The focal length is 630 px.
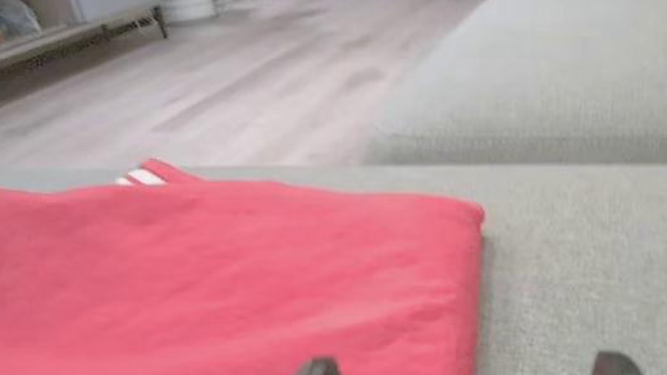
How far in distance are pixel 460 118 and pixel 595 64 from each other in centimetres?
14.5

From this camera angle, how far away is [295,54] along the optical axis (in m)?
2.526

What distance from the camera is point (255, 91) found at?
2.125 metres

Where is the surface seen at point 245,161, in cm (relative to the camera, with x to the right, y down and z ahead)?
(-19.6, -5.2, 156.3)

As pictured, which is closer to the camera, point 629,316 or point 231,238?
point 629,316

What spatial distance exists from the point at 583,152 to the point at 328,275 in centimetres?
37.5

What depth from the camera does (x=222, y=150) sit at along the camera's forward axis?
1.669m

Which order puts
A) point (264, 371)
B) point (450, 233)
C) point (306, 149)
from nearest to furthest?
point (264, 371)
point (450, 233)
point (306, 149)

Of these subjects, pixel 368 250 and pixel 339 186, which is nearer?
pixel 368 250

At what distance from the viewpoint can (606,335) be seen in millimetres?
204

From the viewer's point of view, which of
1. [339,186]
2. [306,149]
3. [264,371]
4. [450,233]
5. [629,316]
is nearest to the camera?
[264,371]

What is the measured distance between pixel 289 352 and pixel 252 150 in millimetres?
1462

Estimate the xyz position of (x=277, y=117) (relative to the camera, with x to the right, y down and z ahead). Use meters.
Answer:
(-0.143, -0.181, 1.845)

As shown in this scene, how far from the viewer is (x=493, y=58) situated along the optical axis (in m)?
0.674

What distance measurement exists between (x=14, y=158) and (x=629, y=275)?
188.6cm

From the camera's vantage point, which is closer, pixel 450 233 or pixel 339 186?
pixel 450 233

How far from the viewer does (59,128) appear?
6.719 feet

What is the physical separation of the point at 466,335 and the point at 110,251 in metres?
0.137

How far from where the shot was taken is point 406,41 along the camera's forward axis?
2457 mm

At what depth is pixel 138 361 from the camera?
206mm

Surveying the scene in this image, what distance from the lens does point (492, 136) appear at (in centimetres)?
55.6

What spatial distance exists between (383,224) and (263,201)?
0.049 m

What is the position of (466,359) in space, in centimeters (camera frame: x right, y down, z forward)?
(4.1, 5.3, 19.0)
